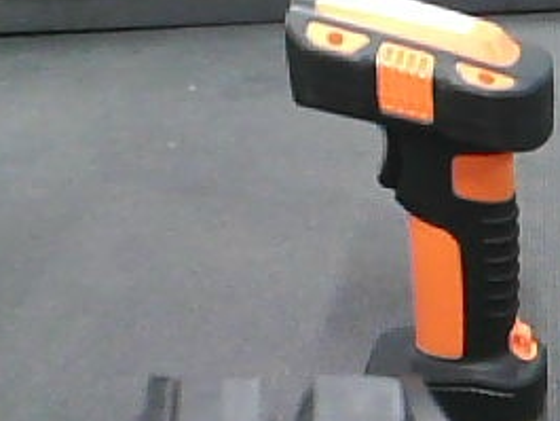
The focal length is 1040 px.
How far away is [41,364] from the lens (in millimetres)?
535

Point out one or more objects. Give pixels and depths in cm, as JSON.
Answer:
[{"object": "scanner gun", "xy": [438, 197], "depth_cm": 41.5}]

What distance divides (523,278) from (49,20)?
691 millimetres

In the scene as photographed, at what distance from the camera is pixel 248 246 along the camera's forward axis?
0.621 m

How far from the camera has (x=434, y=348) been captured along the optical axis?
0.449 meters

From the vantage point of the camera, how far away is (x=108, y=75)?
948 millimetres

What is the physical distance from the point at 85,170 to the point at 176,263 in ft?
0.567

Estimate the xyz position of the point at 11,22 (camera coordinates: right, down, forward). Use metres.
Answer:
(-0.282, -0.198, 1.101)

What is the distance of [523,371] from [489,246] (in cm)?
5.9

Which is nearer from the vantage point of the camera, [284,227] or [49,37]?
[284,227]

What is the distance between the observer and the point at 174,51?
988 mm

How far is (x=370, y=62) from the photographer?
0.381 m

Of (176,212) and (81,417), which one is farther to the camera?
(176,212)

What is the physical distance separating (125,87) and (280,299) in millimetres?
403

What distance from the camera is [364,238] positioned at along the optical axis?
61.5 cm

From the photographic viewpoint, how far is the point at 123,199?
702 mm

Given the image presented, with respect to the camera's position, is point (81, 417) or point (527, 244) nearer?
point (81, 417)

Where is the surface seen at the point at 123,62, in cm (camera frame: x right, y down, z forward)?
(-14.5, -13.8, 97.5)
